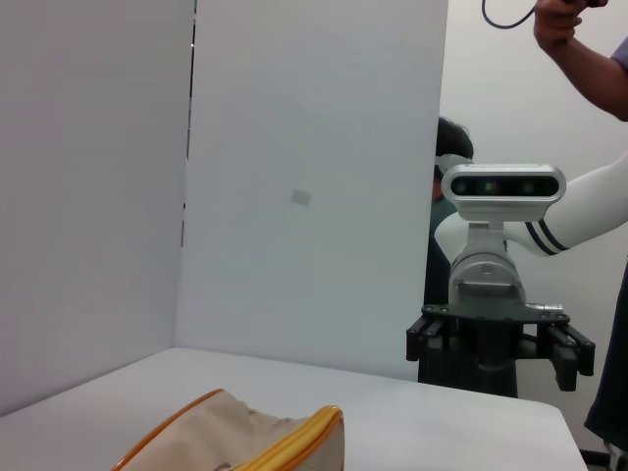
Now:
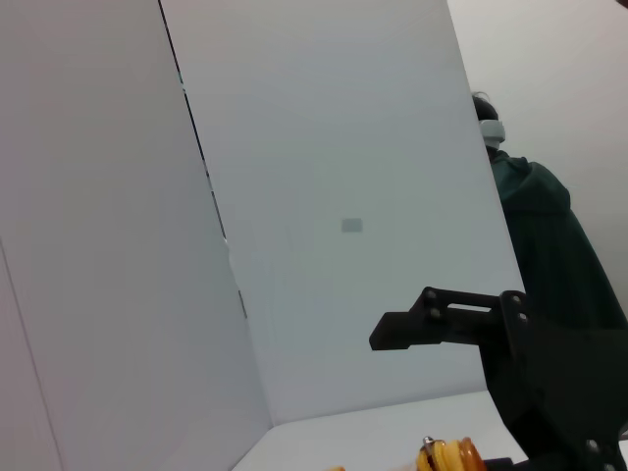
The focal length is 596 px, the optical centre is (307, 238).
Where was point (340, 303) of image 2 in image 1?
[267, 261]
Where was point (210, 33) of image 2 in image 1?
out of view
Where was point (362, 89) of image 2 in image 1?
[350, 83]
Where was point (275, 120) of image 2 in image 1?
[266, 82]
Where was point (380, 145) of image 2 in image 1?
[348, 137]
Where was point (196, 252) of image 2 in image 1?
[156, 172]
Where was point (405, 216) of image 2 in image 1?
[348, 205]
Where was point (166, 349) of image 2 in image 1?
[100, 244]
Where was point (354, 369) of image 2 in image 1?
[259, 321]
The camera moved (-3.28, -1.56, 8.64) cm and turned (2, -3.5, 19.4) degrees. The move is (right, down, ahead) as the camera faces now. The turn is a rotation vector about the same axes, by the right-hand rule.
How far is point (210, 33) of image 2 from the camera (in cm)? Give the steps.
Same point in image 1: out of view, so can't triangulate
Depth ≈ 88.6 cm
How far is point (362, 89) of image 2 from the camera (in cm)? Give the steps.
Same point in image 1: (350, 83)
Lens distortion: small
Corrected for the turn = (350, 83) rotated by (-2, 3.5, -19.4) degrees = (335, 93)
Shift in x = 335 - 362 = -27 px
Pixels from centre = 335 - 307 = 28 px
Depth = (focal length · move right - pixels from centre · move ahead) / shift = (596 · (-3.28) - 28 · 8.64) / (-27) = (-1954.88 - 241.92) / (-27) = -2196.8 / (-27) = 81.4 cm
